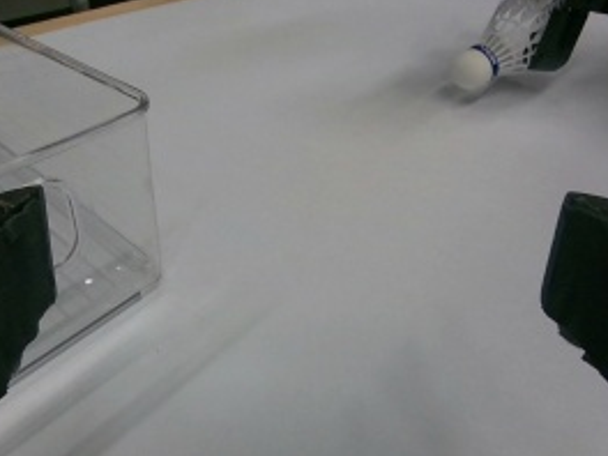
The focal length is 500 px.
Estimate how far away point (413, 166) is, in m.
0.274
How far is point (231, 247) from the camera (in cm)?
21.8
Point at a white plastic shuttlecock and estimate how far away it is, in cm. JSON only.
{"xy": [503, 51], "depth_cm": 32.2}
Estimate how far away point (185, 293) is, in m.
0.196
